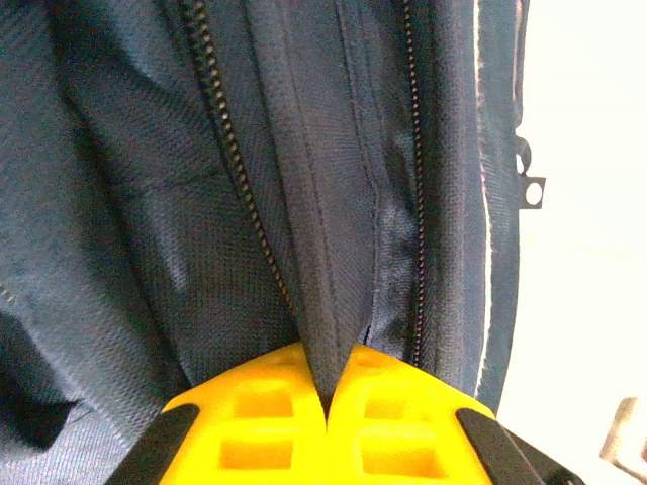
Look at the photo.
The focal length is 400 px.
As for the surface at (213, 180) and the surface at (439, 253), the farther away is the surface at (439, 253).
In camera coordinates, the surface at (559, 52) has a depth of 48.2 cm.
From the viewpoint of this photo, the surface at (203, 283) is 7.7 cm away.
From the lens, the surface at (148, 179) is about 7.0 cm away.
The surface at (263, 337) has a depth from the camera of 8.5 cm.
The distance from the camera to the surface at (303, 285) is 7.2 cm.
